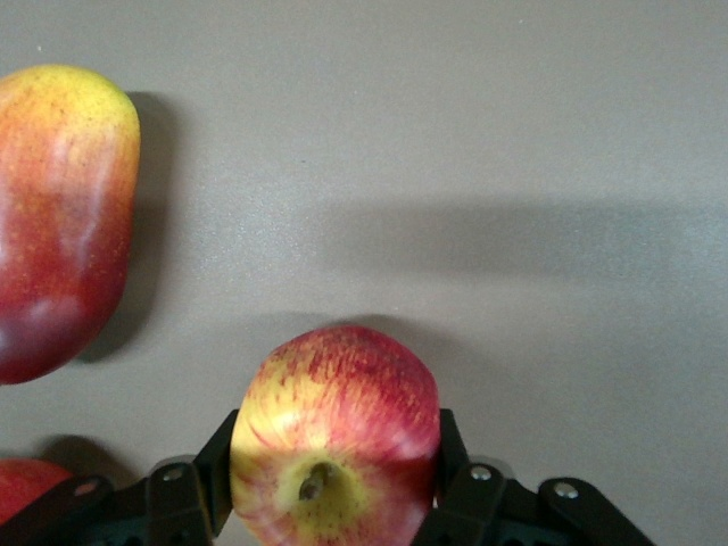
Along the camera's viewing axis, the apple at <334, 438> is 5 inches out.
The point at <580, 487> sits 4 inches from the camera.
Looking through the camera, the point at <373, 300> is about 7 inches away.
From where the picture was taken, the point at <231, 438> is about 5 inches away.
